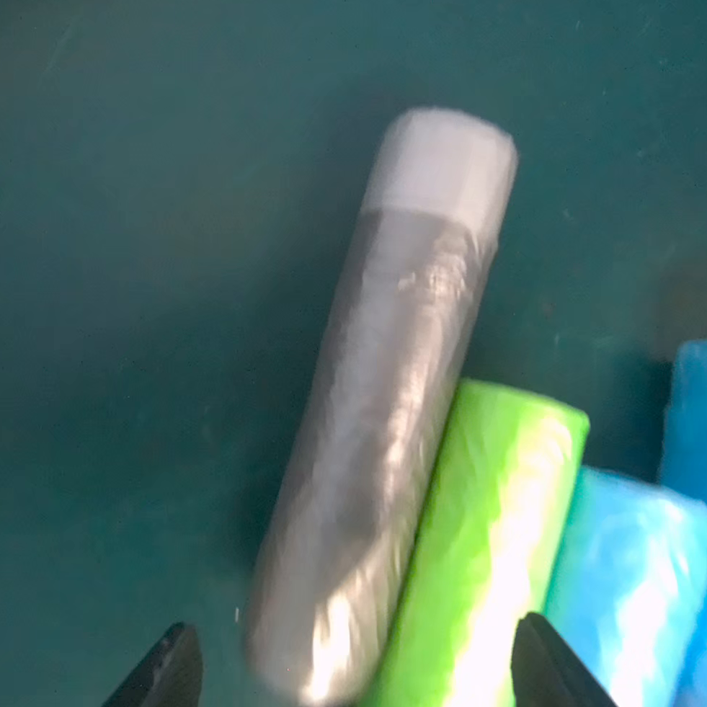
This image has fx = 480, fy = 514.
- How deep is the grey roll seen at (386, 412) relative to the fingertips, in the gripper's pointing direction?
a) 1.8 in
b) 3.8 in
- a)
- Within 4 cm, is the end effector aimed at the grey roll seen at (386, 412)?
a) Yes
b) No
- a)
